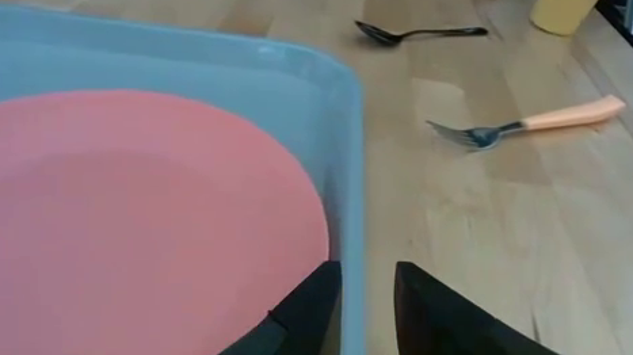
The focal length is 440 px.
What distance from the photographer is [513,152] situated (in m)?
0.330

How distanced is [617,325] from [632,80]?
0.322m

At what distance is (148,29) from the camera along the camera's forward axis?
0.356 m

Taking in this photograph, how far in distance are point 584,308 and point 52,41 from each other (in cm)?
42.7

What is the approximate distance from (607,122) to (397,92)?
0.610ft

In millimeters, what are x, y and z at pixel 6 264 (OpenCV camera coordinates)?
(-147, 41, 207)

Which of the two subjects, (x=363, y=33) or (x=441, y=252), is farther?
(x=363, y=33)

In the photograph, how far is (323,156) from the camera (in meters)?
0.295

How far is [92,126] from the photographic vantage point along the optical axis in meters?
0.277

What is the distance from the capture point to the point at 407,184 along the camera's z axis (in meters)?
0.288

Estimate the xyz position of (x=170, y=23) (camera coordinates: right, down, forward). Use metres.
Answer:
(-0.138, -0.145, 0.428)

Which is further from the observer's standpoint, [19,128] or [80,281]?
[19,128]

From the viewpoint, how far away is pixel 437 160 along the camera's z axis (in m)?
0.311

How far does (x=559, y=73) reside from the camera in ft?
1.417

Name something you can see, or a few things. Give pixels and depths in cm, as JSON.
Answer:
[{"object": "tray", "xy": [343, 136], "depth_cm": 28.8}]

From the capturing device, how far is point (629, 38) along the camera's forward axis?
0.502m

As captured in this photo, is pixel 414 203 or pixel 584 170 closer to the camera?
pixel 414 203

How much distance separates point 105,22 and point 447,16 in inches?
13.97
